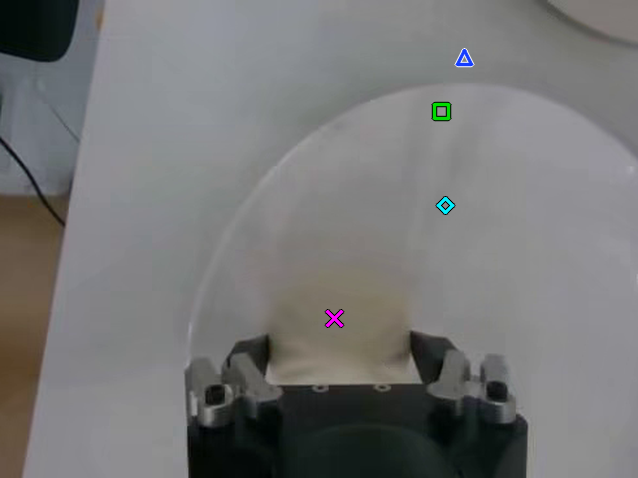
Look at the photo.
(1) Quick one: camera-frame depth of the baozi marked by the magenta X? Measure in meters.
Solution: Approx. 0.235 metres
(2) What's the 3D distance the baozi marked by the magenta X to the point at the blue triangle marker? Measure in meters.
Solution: Approx. 0.176 metres
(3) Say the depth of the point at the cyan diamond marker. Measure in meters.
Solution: Approx. 0.251 metres
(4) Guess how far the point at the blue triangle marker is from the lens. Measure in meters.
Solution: Approx. 0.261 metres
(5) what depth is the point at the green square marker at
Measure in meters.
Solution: Approx. 0.230 metres
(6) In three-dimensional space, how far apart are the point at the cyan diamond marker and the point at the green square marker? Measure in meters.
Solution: Approx. 0.054 metres
